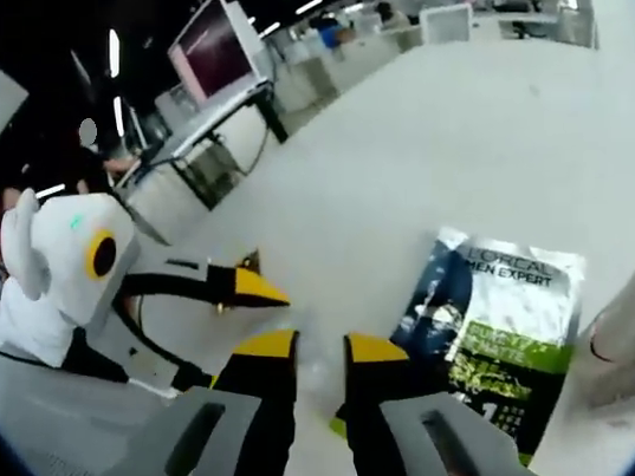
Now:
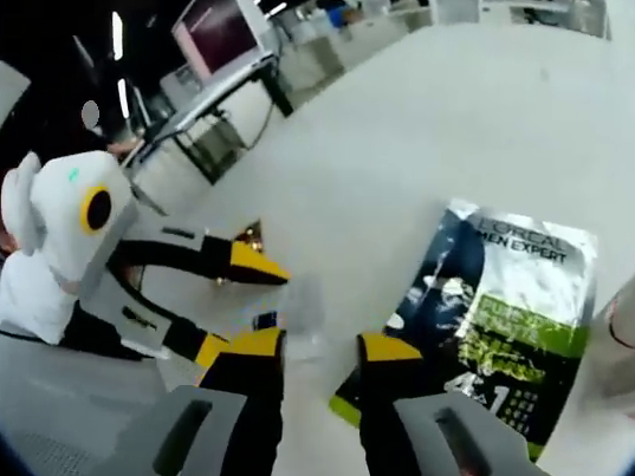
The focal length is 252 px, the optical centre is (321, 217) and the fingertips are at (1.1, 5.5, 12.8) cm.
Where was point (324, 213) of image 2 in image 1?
[321, 242]
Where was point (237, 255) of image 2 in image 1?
[241, 283]
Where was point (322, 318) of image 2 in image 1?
[321, 347]
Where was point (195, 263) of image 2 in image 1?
[199, 291]
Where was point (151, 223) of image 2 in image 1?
[155, 256]
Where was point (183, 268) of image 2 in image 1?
[186, 295]
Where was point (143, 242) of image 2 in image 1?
[147, 275]
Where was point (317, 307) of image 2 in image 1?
[317, 338]
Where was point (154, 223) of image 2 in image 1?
[157, 256]
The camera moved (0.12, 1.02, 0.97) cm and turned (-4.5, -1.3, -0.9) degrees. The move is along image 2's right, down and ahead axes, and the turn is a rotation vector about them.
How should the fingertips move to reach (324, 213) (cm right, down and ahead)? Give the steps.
In image 1: (321, 242)
Lens distortion: small
With the camera's turn undone = (321, 242) rotated by (4.5, 1.3, 0.9) degrees = (326, 222)
Shift in y = 222 - 213 = 9 px, too small to triangulate
Depth by eye: about 22.3 cm
Right of the camera = (x - centre x) * depth / focal length = (324 - 321) * 22.3 / 252 = 0.3 cm
Down from the camera = (y - centre y) * depth / focal length = (213 - 217) * 22.3 / 252 = -0.4 cm
From the fingertips = (right, down, depth) - fingertips = (0.3, -0.4, 22.3) - (1.1, 5.5, 12.8) = (-0.8, -5.9, 9.5) cm
Between the fingers? no
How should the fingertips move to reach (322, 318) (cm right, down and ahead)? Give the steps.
In image 1: (321, 347)
Lens distortion: too large to triangulate
Depth by eye: about 15.3 cm
Right of the camera: about 0.0 cm
Down from the camera: about 6.5 cm
From the fingertips = (right, down, depth) - fingertips = (0.0, 6.5, 15.3) - (1.1, 5.5, 12.8) = (-1.1, 1.0, 2.5) cm
Between the fingers? no
